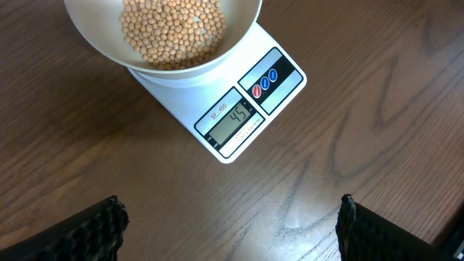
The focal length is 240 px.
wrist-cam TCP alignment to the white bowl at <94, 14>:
0.130 m to the left, 0.074 m up
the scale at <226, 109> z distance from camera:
0.274 m
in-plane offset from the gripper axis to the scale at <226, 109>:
0.008 m to the left, 0.027 m down
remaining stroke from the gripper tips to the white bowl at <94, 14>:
0.173 m
